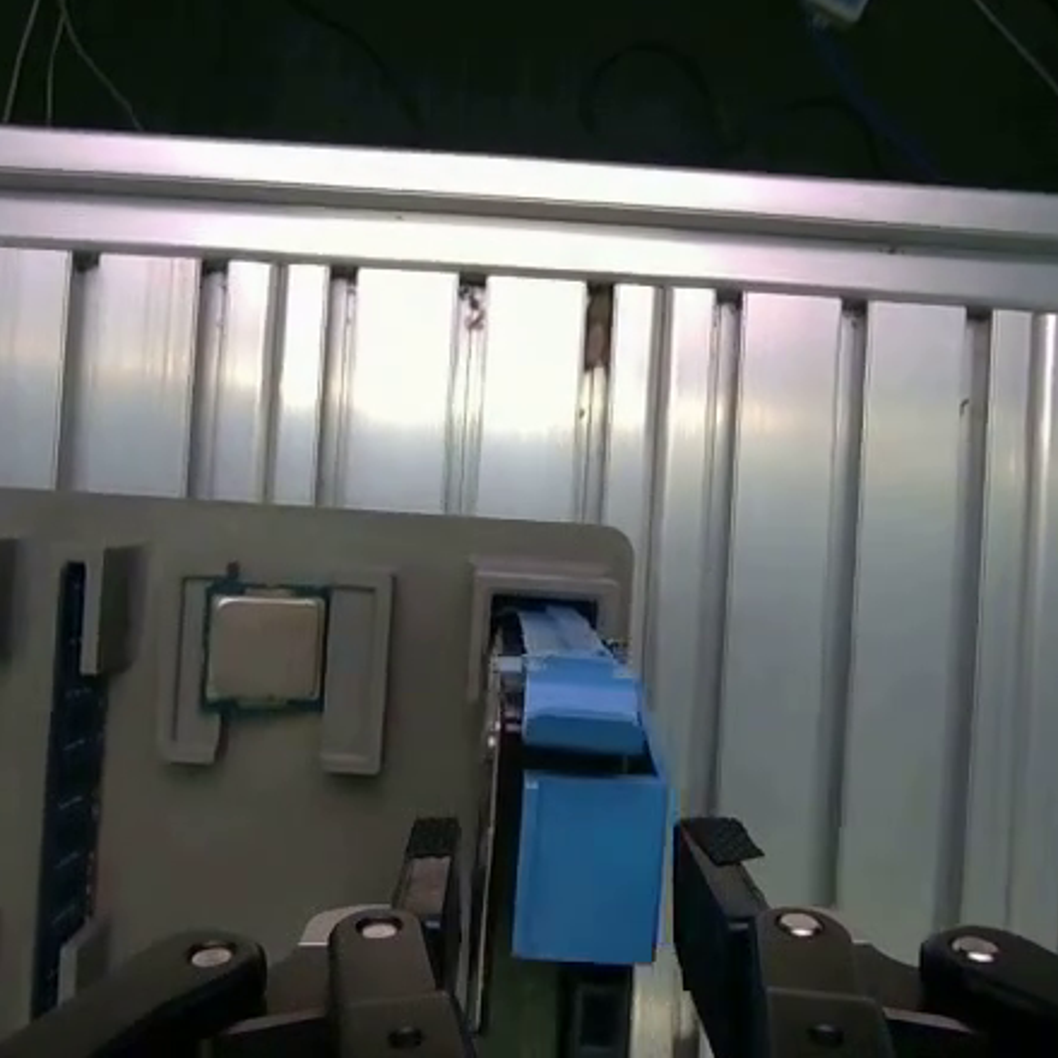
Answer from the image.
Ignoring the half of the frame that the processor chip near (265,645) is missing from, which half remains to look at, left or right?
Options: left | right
left
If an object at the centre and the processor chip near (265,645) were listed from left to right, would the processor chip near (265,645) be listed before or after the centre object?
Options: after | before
before
